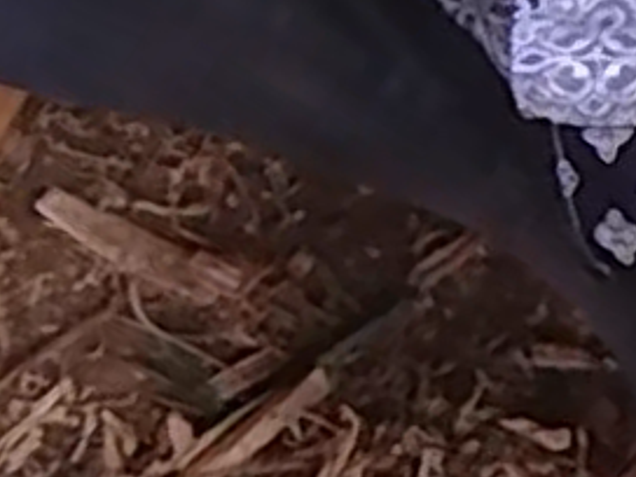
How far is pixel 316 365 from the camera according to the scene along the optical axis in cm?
46.3

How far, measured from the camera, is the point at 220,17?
36.4 centimetres

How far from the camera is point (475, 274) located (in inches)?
19.15

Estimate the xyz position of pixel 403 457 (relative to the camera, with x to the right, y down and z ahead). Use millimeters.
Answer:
(26, 68, 452)

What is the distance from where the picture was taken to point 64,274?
0.49 metres

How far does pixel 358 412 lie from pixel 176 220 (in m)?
0.10

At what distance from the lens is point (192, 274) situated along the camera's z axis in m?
0.48

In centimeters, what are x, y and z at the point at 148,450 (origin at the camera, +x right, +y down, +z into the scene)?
(-5.4, 6.7, 45.8)

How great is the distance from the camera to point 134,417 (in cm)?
46.4

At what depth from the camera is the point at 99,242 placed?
19.28 inches

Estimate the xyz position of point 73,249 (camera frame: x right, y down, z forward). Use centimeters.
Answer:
(-8.3, 0.4, 49.1)

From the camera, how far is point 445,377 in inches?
18.33

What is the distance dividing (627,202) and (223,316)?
20.0 centimetres

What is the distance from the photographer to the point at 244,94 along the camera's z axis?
1.259ft
